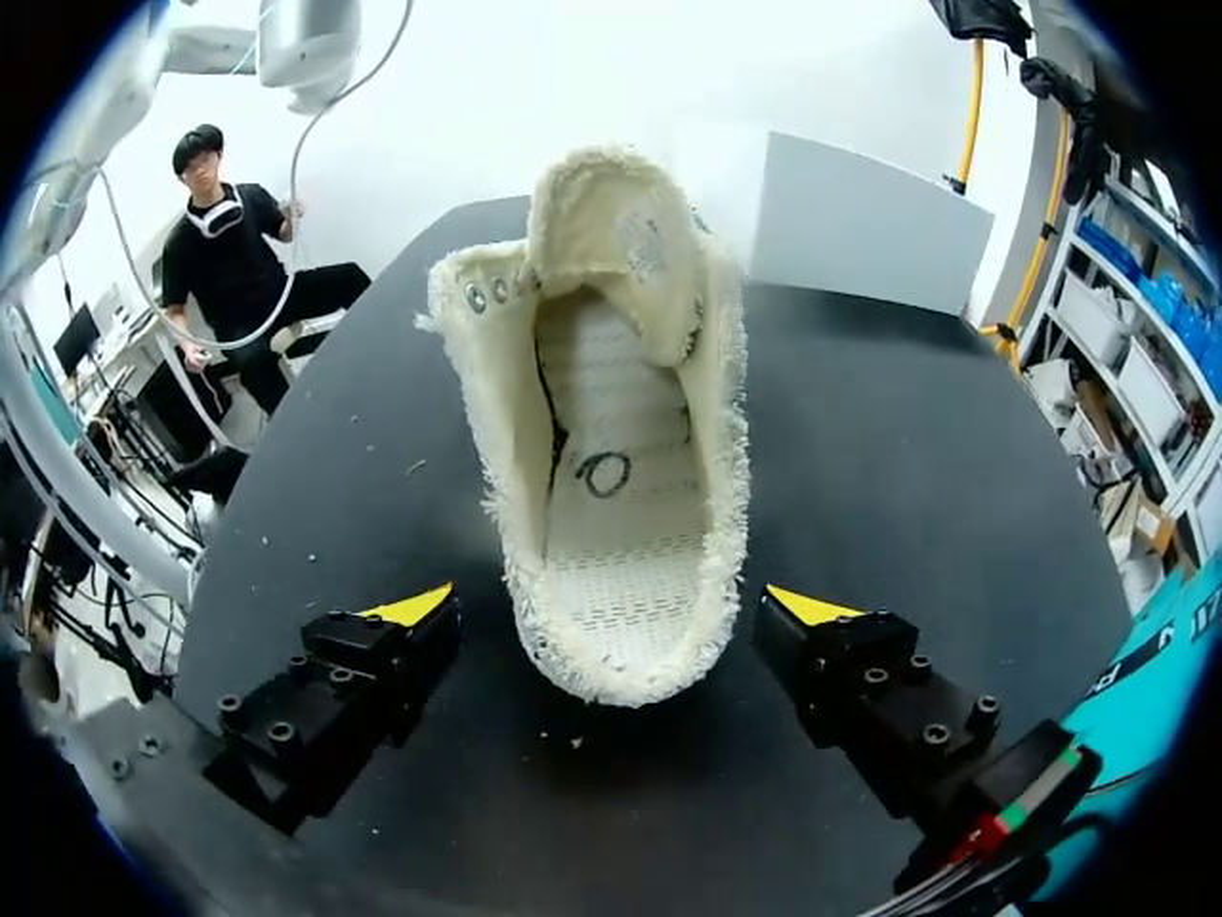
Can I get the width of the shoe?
8.0 cm
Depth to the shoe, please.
18.4 cm
